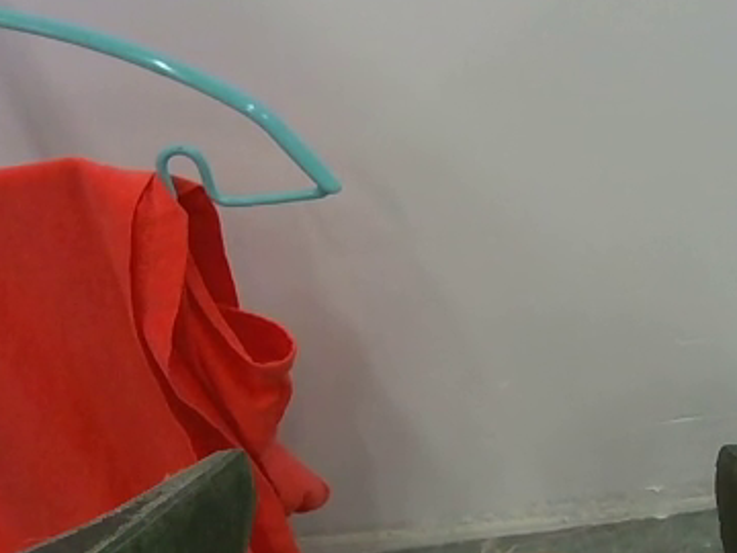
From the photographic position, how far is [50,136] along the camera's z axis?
0.528 meters

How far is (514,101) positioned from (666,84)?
0.294 feet

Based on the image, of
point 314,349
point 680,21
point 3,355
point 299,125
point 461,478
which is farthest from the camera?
point 461,478

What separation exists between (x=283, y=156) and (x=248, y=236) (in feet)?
0.197

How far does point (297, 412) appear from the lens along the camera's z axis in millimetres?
603

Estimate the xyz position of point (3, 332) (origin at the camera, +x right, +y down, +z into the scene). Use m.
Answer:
(-0.174, 0.028, 0.412)

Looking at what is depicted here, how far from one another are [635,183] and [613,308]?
89 millimetres

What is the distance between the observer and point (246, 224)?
53.6 centimetres

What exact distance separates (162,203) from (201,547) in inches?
10.92

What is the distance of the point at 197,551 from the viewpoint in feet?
0.397

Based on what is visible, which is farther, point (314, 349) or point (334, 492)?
point (334, 492)

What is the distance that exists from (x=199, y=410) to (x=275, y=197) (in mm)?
112

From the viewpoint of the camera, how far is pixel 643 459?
585mm

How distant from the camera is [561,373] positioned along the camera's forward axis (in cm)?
55.8

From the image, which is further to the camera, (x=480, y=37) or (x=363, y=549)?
(x=363, y=549)

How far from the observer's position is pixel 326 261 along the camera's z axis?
54.0 centimetres

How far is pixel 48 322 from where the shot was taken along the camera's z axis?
0.409m

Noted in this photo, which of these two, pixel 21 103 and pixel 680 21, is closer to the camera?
pixel 680 21

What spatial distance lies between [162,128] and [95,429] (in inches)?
7.34

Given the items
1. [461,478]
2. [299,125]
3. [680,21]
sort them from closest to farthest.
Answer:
[680,21], [299,125], [461,478]

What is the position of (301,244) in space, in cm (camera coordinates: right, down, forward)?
(-4.2, -2.0, 53.7)

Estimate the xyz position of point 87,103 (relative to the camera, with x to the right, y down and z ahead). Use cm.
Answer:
(-16.4, -10.1, 51.6)

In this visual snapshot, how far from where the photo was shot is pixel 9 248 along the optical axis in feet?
1.306
